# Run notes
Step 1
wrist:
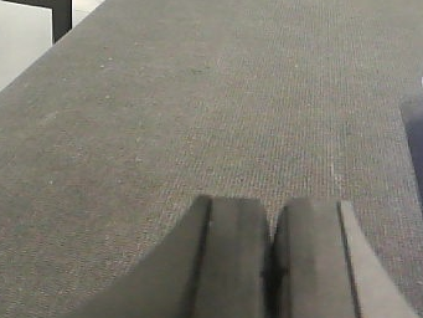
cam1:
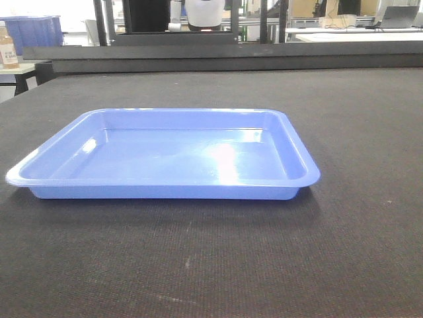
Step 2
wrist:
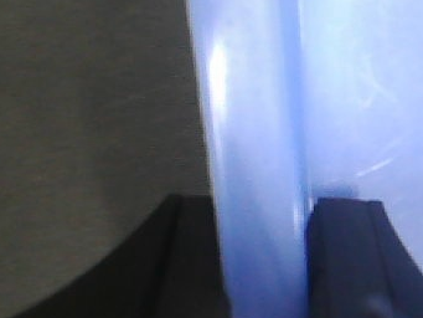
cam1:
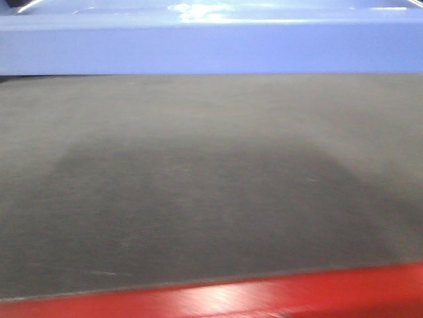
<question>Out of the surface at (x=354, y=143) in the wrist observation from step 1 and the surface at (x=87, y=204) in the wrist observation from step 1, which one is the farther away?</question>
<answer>surface at (x=354, y=143) in the wrist observation from step 1</answer>
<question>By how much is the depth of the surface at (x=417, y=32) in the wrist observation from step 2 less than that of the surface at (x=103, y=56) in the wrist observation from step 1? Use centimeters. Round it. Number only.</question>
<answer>42</answer>
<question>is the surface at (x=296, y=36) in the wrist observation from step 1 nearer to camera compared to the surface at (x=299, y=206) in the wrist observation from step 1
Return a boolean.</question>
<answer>False</answer>
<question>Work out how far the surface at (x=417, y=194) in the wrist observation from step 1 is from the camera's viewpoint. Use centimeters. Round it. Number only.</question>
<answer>38</answer>
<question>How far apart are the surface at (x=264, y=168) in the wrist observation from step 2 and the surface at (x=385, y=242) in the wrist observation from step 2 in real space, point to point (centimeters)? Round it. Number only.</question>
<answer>2</answer>
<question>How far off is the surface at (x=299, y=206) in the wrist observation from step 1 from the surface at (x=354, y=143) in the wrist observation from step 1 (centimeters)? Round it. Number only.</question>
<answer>33</answer>
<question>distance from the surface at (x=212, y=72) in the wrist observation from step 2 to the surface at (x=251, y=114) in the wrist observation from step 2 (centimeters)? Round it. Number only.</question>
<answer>1</answer>
